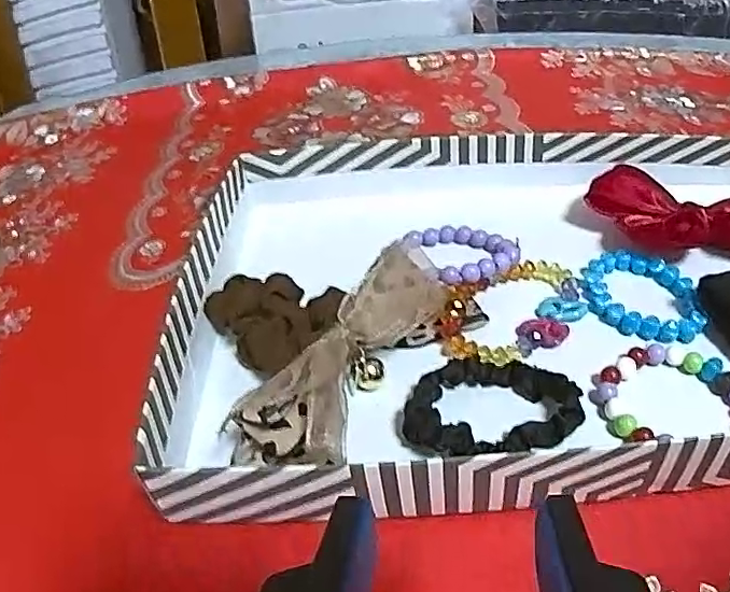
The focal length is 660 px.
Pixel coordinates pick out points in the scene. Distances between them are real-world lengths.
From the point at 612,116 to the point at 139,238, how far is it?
13.96 inches

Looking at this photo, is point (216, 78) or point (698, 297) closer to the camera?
point (698, 297)

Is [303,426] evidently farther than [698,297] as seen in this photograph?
No

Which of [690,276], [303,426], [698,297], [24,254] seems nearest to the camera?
[303,426]

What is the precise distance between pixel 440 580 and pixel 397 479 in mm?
40

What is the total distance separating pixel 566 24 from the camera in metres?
0.675

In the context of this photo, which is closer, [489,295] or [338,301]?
[338,301]

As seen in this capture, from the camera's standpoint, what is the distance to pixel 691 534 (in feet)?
0.682

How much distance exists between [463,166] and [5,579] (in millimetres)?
322

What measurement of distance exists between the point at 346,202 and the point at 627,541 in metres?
0.255

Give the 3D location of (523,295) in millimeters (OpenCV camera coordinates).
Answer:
(77, -1, 317)

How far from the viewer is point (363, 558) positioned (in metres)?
0.104

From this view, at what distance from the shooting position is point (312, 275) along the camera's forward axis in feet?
1.136

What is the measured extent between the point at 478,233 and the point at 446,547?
0.590ft

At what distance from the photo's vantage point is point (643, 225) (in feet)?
1.041

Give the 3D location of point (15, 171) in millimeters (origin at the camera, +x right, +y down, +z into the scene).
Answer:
(-311, -113, 522)

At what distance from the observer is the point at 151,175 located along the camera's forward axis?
1.538 ft

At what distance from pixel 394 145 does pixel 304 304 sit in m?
0.126

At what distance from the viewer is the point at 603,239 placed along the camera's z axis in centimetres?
34.6

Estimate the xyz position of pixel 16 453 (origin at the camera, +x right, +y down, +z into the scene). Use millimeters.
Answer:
(-167, 70, 276)

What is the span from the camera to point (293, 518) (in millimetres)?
231

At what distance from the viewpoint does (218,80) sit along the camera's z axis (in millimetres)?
569

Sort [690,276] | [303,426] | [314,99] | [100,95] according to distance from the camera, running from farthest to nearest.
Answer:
1. [100,95]
2. [314,99]
3. [690,276]
4. [303,426]
